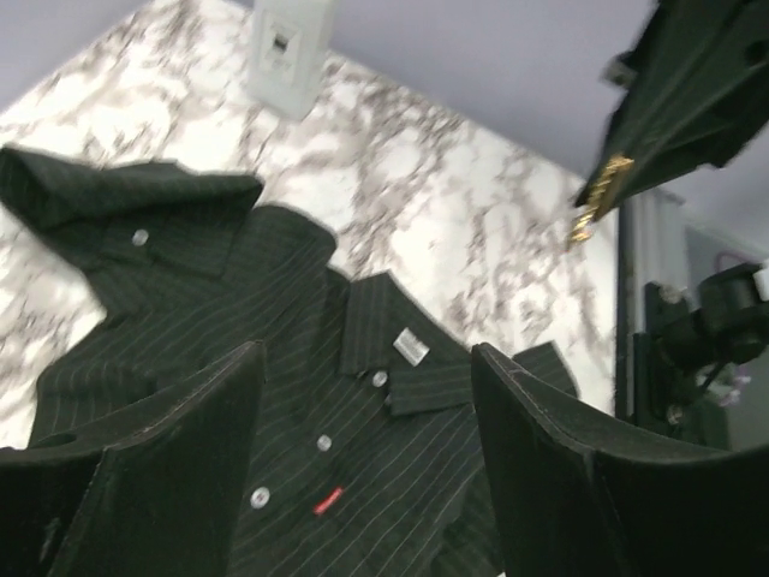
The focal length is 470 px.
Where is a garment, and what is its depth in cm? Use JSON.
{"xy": [367, 483], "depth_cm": 34.6}
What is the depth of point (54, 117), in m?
0.472
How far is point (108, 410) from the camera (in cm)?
35.9
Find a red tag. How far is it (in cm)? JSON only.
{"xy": [321, 507], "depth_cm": 32.2}
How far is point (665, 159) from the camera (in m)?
0.226
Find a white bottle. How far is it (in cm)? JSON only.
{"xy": [292, 29], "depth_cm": 47.8}
